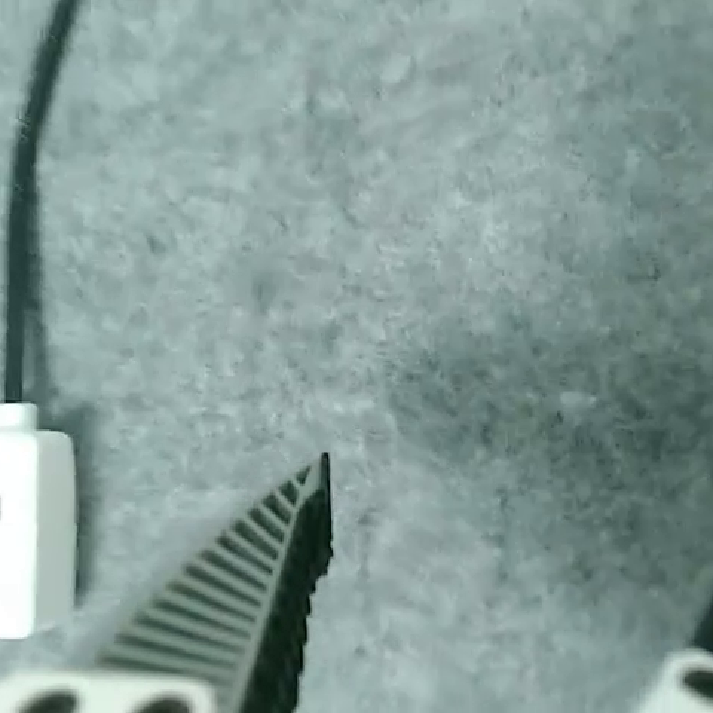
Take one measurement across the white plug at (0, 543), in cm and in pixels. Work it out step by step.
Physical span ≈ 5.7 cm
Opposite edges: (0, 404), (0, 637)
Span in the image = 637 - 404 = 233 px
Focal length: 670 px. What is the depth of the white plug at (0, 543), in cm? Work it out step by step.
Depth = focal length · physical span / span in the image = 670 · 5.7 / 233 = 16.4 cm
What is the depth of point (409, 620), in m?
0.17
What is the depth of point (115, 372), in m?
0.18
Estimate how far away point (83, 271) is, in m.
0.19
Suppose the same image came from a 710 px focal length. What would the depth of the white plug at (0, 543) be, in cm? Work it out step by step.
Depth = focal length · physical span / span in the image = 710 · 5.7 / 233 = 17.4 cm
